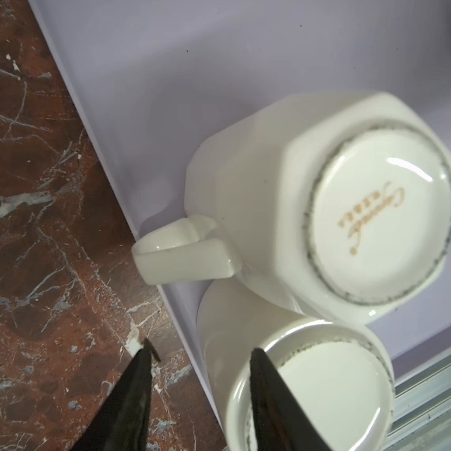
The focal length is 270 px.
The mug at pixel [322, 190] - up or down from the gripper's centerline in the wrist image? Tell me briefly. Answer: Go up.
The mug at pixel [322, 190]: left or right of the hand? Tell me briefly. Answer: Looks like right.
depth of the mug at pixel [322, 190]
Measure in mm. Roughly is fine. Tell me briefly. Answer: Looks like 67 millimeters.
